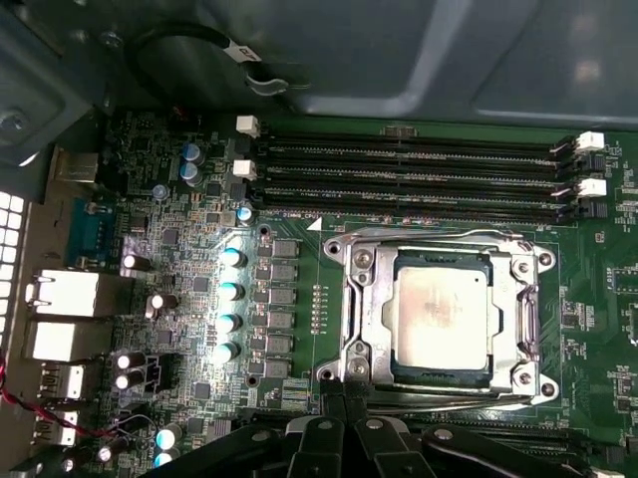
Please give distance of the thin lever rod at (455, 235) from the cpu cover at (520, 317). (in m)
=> I get 0.044 m.
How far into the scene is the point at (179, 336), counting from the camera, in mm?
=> 174 mm, roughly.
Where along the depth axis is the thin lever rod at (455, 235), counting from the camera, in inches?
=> It's about 6.8 in away.
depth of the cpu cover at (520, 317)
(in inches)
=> 6.5 in or so.
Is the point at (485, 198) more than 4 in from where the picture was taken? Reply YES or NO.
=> YES
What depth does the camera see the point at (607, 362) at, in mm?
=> 168 mm, roughly.
